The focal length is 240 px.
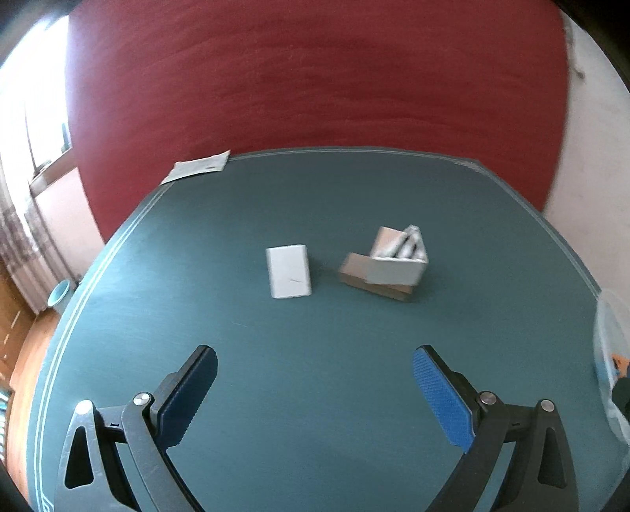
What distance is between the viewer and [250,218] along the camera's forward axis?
0.30 m

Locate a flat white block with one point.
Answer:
(288, 272)

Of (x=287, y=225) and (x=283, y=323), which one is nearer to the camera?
(x=283, y=323)

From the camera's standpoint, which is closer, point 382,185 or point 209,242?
point 209,242

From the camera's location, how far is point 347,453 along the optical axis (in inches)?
4.84

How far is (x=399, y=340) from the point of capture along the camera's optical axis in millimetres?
182

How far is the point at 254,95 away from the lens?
1.421ft

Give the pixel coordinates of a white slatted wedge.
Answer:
[398,262]

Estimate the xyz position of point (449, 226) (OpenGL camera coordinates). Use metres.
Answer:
(0.176, 0.066, -0.292)

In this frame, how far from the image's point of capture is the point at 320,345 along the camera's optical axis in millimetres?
183

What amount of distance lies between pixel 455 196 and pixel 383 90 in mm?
314

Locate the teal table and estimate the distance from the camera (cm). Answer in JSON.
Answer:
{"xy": [315, 335], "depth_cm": 18.9}

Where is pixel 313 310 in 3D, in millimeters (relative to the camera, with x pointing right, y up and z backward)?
(-5, -31, -205)

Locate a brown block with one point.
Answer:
(358, 267)

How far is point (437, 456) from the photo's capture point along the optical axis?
0.372 ft

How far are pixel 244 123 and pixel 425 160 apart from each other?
1.410 ft

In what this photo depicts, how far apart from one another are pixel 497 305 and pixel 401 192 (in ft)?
0.75

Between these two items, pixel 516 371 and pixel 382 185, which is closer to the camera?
pixel 516 371

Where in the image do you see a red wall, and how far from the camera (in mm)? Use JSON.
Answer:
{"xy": [315, 79], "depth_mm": 414}

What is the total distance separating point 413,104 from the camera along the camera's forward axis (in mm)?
448

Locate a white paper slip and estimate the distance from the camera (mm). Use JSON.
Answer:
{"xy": [197, 168], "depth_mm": 457}

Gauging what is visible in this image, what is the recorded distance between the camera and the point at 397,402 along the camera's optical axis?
14.6cm

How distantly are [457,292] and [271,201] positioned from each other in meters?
0.27
